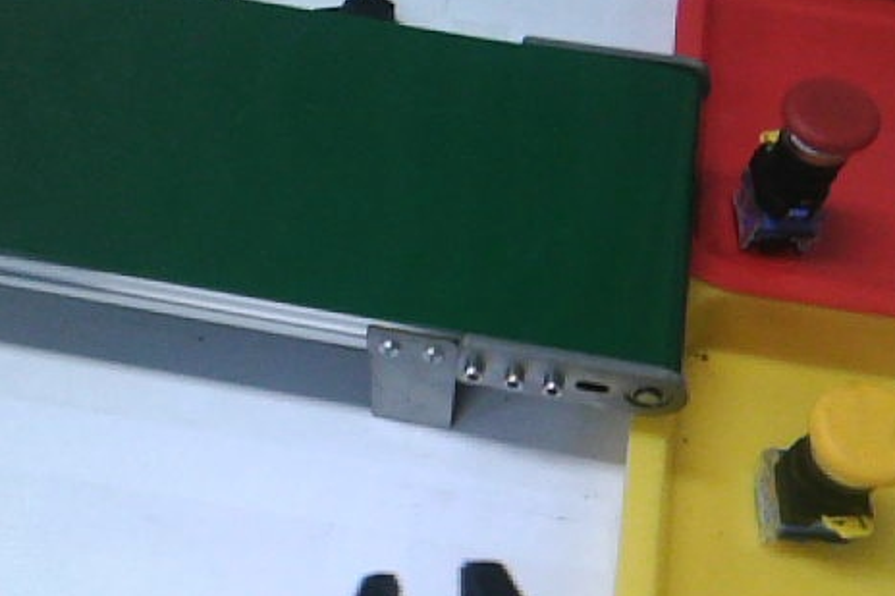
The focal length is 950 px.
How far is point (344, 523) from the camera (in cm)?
37.2
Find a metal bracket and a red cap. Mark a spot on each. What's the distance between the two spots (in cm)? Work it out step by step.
Metal bracket: pixel (411, 361), depth ≈ 34.7 cm
Red cap: pixel (830, 114), depth ≈ 37.3 cm
Difference in the image plane ≈ 18.9 cm
Depth difference = 37.3 − 34.7 = 2.6 cm
Total distance = √(difference in the image plane² + depth difference²) = √(18.9² + 2.6²) = 19.1 cm
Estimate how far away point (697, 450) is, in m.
0.39
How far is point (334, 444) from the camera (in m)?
0.39
